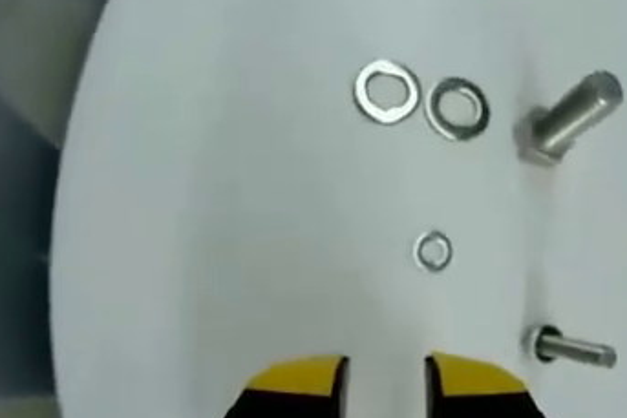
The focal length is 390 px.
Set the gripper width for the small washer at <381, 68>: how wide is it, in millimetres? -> 34 mm.
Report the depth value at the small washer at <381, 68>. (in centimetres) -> 20.1 cm.
